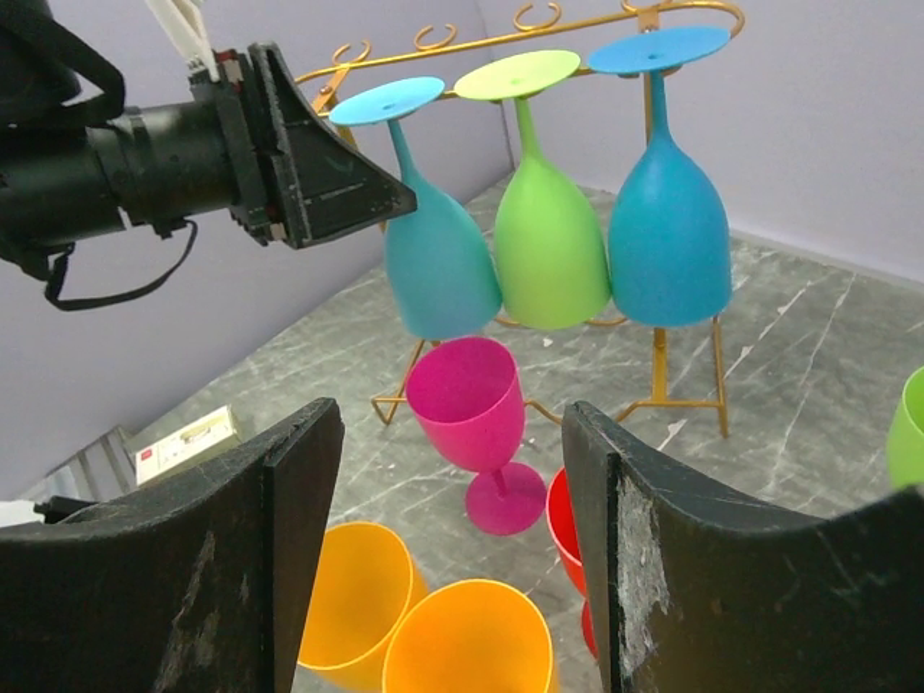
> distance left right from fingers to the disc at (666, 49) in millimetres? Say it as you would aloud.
Right: one hundred eight millimetres.
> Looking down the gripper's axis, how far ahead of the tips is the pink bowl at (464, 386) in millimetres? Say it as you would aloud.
One hundred eighty-two millimetres.
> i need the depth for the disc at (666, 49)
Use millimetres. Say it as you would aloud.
Three hundred eight millimetres.
